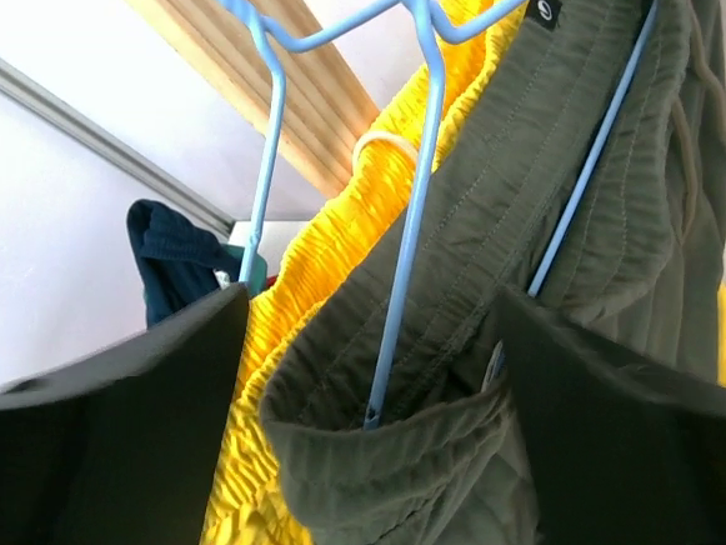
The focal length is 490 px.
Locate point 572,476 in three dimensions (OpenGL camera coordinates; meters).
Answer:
(0.045, -0.043, -0.101)

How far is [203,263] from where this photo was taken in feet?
1.78

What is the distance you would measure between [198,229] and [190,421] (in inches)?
18.24

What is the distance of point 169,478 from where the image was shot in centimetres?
9.6

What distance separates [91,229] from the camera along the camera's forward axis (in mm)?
736

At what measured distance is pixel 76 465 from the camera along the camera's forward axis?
6.7cm

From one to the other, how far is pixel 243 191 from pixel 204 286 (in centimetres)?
13.2

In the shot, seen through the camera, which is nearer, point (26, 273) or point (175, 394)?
point (175, 394)

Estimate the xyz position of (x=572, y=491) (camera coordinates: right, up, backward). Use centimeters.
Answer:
(4.5, -4.7, -10.1)

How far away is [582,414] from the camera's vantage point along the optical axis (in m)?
0.09

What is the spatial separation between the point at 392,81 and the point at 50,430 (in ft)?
1.24

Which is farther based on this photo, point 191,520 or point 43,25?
point 43,25

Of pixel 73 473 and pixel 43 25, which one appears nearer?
pixel 73 473

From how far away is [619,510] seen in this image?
0.278 feet

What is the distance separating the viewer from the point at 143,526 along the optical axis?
86 millimetres

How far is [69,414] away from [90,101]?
582mm

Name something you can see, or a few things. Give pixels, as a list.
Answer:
- blue hanger [429,126]

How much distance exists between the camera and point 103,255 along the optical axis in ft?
2.46
